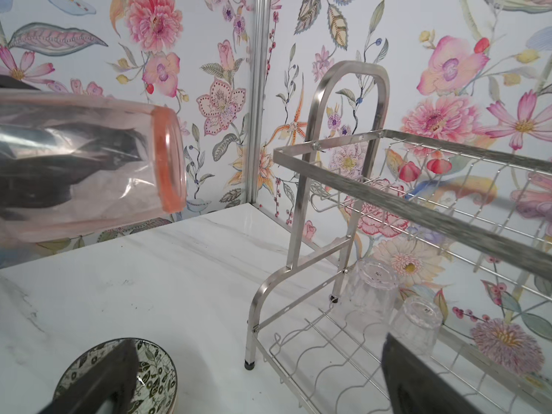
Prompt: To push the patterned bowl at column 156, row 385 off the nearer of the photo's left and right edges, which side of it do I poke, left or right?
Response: right

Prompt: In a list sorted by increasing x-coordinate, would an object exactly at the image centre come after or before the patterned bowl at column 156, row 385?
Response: after

